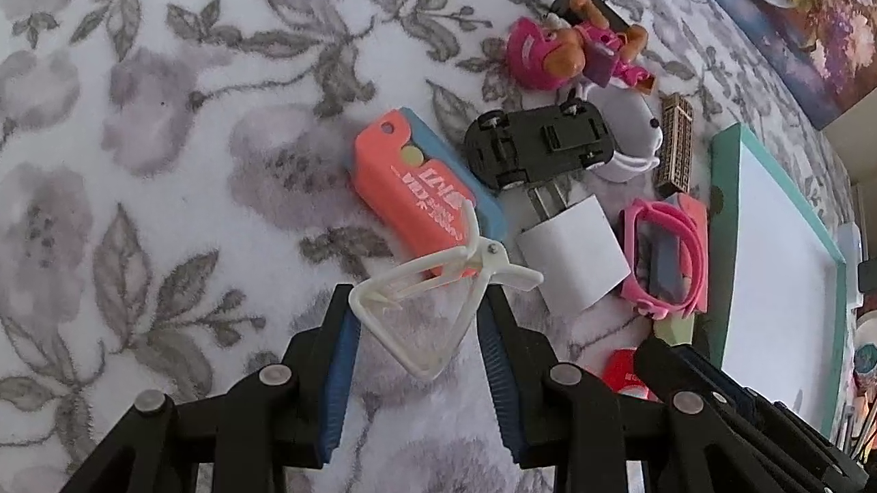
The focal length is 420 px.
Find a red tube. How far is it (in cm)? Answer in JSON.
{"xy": [622, 369], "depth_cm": 17.4}
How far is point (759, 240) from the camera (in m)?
0.256
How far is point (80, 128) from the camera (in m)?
0.142
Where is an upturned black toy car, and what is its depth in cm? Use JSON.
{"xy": [536, 140], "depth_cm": 18.5}
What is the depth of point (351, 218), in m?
0.170
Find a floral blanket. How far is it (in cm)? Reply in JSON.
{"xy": [144, 61], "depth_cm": 16.1}
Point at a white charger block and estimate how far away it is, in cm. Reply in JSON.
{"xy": [574, 253], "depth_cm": 16.7}
